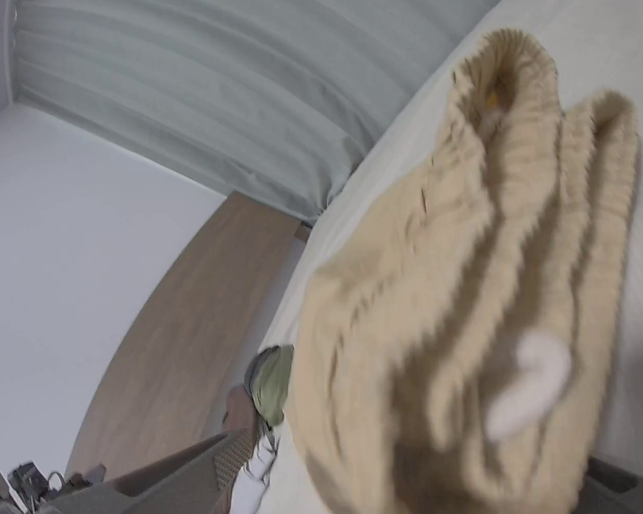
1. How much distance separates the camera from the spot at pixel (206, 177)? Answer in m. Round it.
1.4 metres
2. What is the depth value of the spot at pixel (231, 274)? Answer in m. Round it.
1.1 metres
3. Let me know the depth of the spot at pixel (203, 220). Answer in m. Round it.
1.3 metres
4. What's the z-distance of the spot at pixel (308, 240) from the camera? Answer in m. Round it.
1.3 metres
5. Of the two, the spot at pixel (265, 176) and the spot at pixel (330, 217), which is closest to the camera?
The spot at pixel (330, 217)
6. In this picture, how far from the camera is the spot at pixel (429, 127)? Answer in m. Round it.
0.4 metres
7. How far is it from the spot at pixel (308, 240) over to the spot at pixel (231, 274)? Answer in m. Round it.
0.4 metres
